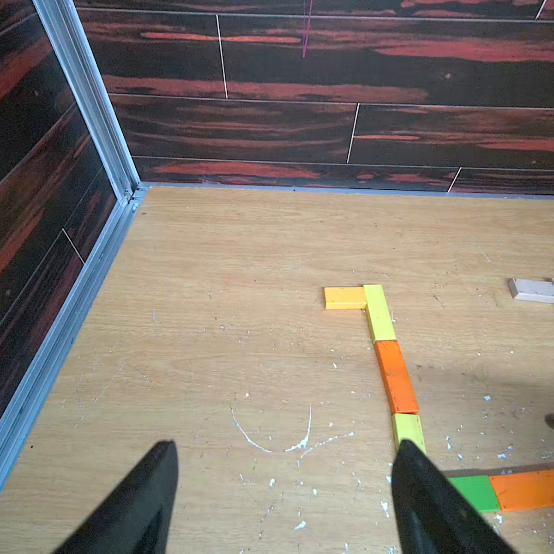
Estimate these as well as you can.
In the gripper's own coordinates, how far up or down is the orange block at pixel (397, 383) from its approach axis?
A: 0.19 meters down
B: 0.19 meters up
A
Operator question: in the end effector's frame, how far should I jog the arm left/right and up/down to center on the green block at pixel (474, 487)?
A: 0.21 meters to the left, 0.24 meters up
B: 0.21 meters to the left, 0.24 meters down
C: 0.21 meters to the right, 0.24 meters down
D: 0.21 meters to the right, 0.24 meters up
C
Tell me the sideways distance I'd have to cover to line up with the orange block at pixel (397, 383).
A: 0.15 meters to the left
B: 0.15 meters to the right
B
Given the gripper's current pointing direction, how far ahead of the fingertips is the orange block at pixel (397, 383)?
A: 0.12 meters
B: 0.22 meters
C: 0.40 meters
B
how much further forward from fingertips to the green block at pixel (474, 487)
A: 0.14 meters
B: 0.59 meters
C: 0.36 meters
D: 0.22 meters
A
